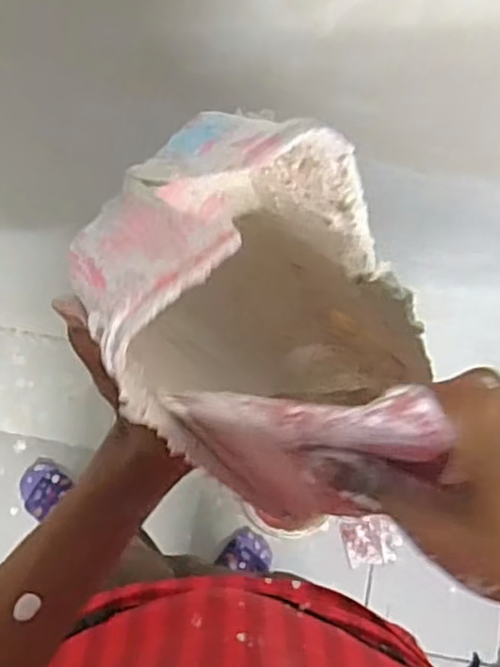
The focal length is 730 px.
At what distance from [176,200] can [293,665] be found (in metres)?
0.279

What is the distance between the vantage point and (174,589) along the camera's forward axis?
550 millimetres

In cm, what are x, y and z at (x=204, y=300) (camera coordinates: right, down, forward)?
(-2.5, -1.7, 40.0)

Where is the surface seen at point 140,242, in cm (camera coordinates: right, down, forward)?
(-4.1, -3.3, 27.5)

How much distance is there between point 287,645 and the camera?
1.461 ft

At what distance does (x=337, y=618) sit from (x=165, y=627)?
0.140 meters

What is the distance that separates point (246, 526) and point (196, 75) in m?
1.043

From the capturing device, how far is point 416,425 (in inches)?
9.84

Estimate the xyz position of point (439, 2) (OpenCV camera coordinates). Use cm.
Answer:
(11.3, -19.7, 46.0)

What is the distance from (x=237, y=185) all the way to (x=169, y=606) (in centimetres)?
31.4

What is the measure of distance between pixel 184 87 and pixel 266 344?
25.9 cm

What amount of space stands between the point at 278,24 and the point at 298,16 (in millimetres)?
18

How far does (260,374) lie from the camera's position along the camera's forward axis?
1.381 feet

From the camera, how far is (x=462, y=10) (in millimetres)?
464

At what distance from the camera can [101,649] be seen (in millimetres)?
452

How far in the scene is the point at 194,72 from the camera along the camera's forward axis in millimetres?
563

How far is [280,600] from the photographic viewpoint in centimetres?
52.5

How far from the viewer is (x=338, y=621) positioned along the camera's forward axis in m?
0.527
